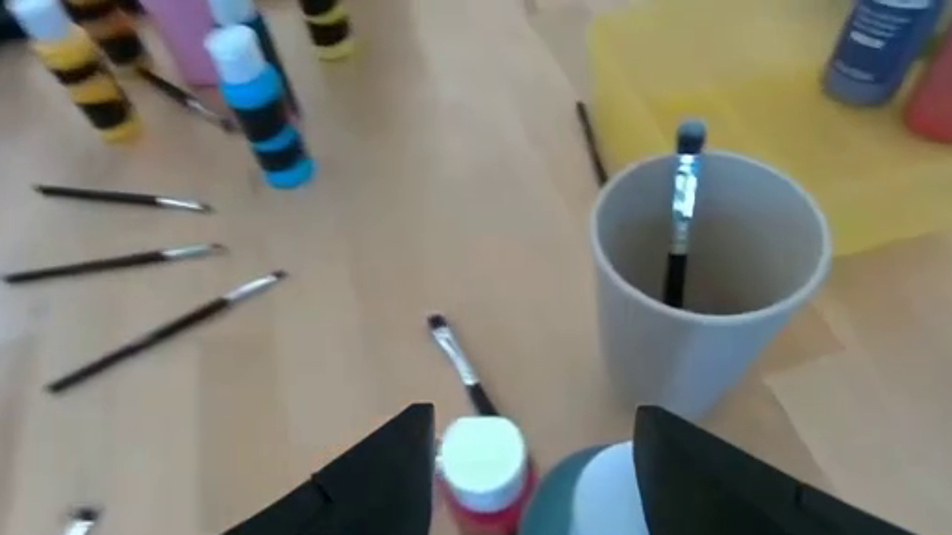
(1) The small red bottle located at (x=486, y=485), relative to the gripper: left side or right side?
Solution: left
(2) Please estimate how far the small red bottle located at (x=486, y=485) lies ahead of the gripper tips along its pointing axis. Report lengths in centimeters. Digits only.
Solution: 5.6
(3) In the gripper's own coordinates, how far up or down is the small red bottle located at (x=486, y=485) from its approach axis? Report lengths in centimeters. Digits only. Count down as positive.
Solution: 5.2
